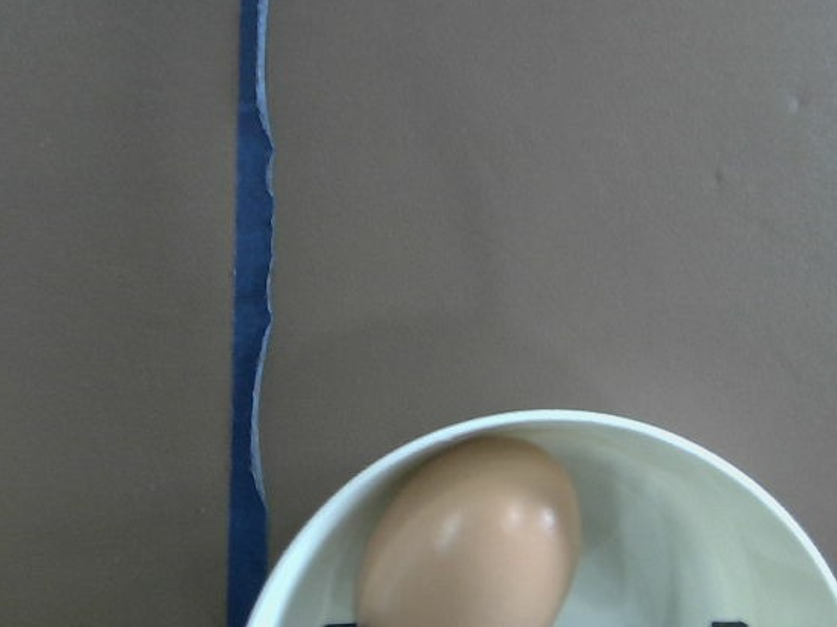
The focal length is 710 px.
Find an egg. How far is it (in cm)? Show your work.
Position in the image: (474, 547)
Edges: (373, 531), (580, 531)
Span in pixels = 580 - 373 = 207 px
Real span ≈ 4.4 cm
Distance from the camera = focal length * real span / span in pixels = 710 * 4.4 / 207 = 15.1 cm
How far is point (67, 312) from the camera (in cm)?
18.5
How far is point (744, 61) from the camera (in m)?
0.190
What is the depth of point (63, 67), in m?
0.188
